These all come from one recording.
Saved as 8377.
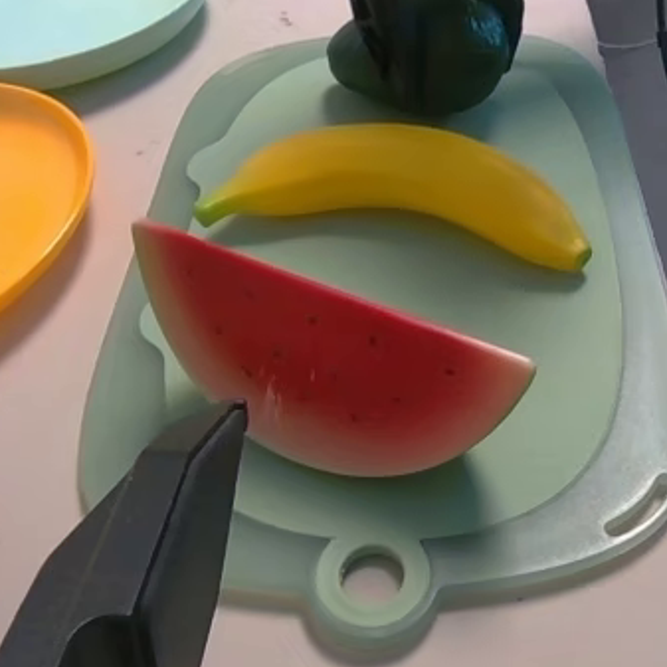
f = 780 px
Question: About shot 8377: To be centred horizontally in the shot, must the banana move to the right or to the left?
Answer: Left.

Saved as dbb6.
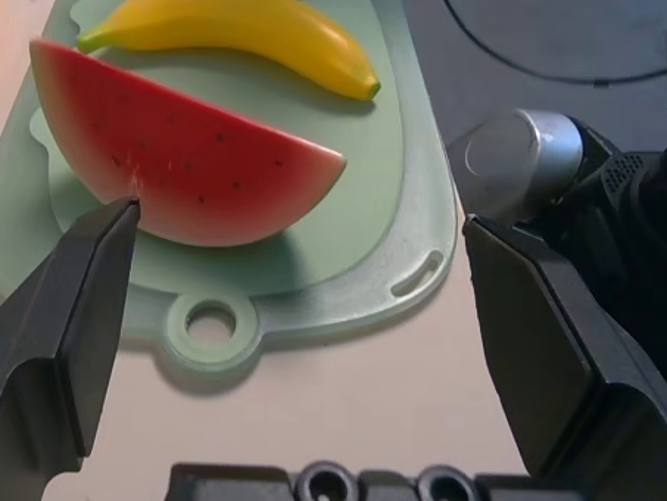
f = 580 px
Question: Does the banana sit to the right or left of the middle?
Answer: Left.

